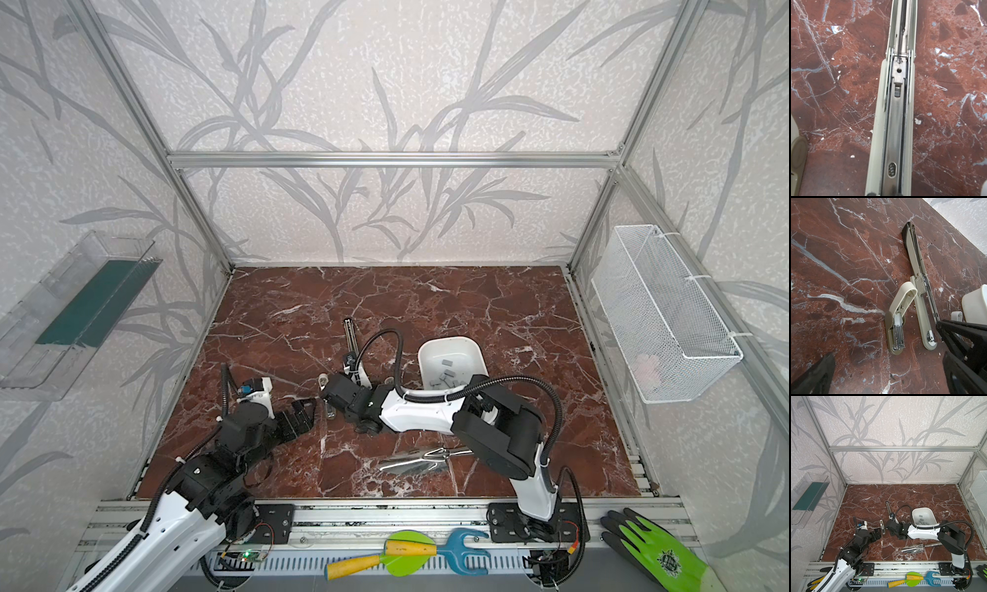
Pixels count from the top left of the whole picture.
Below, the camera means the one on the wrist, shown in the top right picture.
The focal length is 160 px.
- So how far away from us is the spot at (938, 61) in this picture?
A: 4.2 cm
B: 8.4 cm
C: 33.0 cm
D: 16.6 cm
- D
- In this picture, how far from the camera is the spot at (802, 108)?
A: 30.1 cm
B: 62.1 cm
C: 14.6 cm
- C
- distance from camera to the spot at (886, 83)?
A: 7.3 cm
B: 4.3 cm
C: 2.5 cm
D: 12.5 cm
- D
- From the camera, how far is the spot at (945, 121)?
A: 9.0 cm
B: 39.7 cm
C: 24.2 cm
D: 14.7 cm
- D
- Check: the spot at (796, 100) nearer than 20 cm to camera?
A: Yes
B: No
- A
